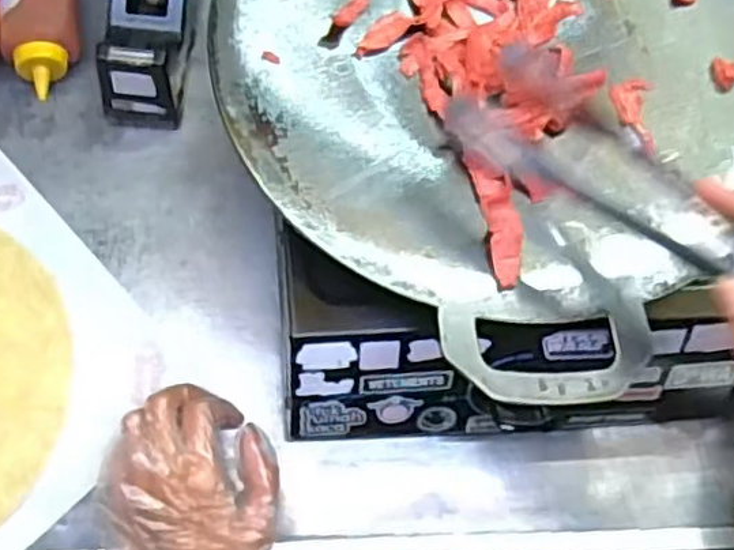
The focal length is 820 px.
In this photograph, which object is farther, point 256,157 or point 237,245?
point 237,245

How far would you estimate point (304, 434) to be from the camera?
52.9cm

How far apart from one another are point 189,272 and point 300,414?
0.143m

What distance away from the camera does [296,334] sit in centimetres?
47.2

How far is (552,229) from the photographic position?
0.475m

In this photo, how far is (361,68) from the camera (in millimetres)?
487

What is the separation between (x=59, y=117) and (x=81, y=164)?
1.73 inches

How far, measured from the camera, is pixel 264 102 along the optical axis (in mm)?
464

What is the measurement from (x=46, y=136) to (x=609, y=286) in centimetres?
41.8

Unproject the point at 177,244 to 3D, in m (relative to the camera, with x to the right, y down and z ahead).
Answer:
(-0.141, -0.023, 0.594)

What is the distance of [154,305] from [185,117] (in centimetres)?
15.2

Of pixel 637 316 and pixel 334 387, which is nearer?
pixel 637 316

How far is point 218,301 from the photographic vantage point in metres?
0.589

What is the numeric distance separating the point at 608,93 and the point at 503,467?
25.7cm

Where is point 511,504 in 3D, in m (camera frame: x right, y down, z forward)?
(0.093, 0.153, 0.579)

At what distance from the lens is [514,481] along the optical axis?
583 millimetres

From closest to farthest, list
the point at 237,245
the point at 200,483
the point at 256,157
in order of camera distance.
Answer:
the point at 256,157 < the point at 200,483 < the point at 237,245

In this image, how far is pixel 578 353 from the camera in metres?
0.505

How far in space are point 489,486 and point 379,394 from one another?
0.119m

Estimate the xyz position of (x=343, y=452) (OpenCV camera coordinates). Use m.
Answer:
(-0.018, 0.122, 0.577)

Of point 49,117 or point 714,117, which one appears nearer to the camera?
point 714,117

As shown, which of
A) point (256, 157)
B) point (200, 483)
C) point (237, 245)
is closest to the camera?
point (256, 157)

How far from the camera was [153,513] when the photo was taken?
49.2 centimetres
